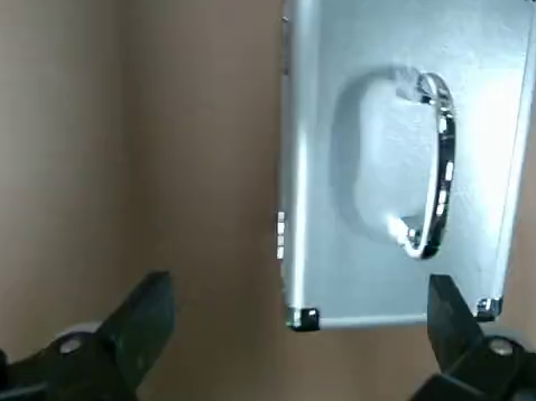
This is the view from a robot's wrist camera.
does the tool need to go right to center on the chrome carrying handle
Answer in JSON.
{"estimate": true}
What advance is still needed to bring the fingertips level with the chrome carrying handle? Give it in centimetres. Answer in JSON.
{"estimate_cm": 9.1}
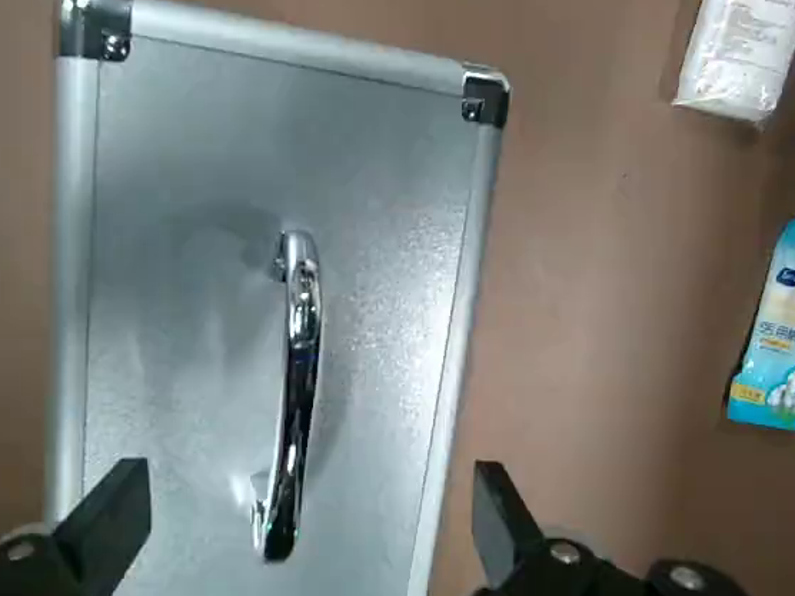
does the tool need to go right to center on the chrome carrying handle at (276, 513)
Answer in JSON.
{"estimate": false}
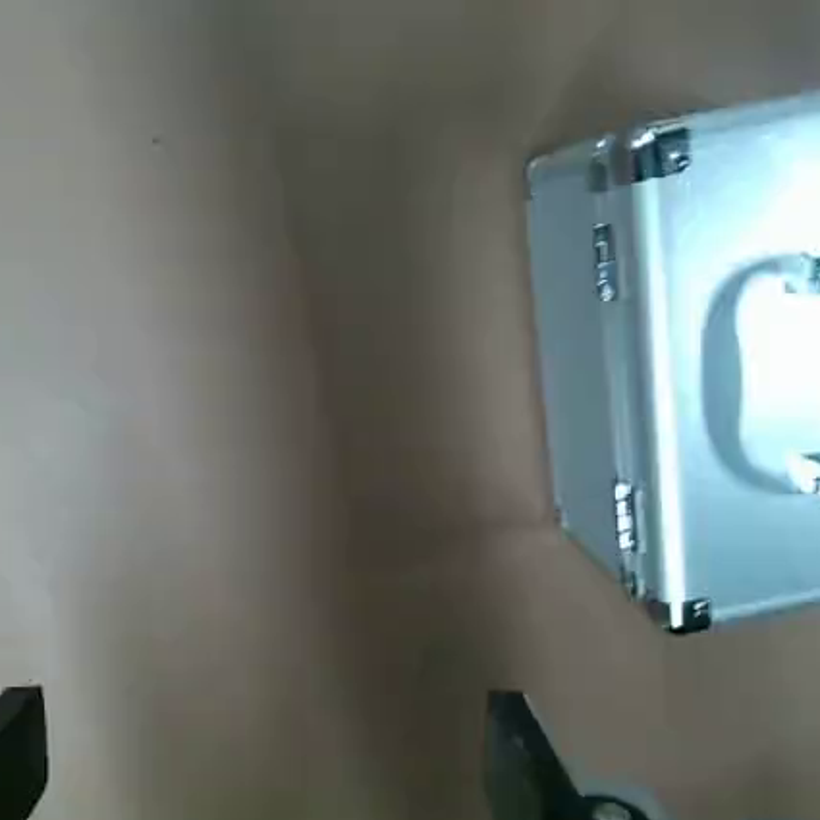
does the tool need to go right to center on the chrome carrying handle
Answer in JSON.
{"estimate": true}
